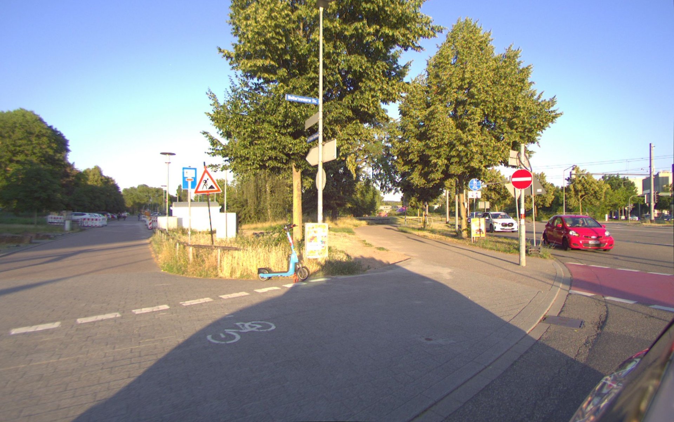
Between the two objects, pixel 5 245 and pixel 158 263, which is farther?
pixel 5 245

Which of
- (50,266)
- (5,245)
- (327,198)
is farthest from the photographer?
(327,198)

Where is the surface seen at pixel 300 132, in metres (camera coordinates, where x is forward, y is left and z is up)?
(11.81, 1.08, 2.42)

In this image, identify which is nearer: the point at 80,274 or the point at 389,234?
the point at 80,274

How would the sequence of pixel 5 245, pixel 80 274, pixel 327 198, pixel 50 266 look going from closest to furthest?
pixel 80 274, pixel 50 266, pixel 5 245, pixel 327 198

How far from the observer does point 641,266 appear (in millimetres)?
9768

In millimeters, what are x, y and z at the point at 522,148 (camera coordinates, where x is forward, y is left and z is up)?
(17806, -9700, 2876)

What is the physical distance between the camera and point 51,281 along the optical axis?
7851 mm

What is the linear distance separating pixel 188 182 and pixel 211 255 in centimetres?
235

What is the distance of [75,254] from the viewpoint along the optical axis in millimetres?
13756

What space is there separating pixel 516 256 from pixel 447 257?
251cm

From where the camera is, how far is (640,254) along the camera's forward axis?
475 inches

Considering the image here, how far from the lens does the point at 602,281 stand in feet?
25.6

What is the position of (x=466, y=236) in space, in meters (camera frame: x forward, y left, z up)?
(19.52, -7.49, -1.61)

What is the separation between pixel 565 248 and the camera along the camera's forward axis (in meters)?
14.7

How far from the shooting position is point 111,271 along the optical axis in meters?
9.42

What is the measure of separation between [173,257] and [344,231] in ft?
46.9

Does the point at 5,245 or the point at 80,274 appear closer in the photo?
the point at 80,274

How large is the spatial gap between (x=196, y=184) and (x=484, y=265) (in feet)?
28.3

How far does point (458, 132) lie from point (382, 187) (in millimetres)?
25706

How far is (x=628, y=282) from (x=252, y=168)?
1047cm

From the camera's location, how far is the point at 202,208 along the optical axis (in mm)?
29009

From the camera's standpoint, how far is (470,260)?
1094 cm
